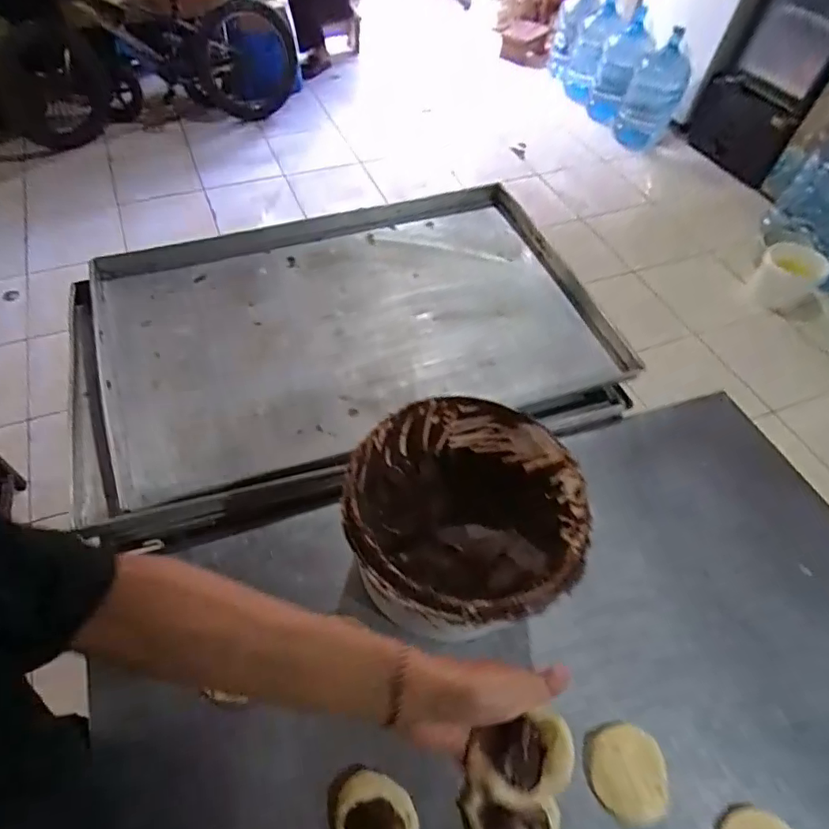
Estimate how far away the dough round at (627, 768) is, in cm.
50.3
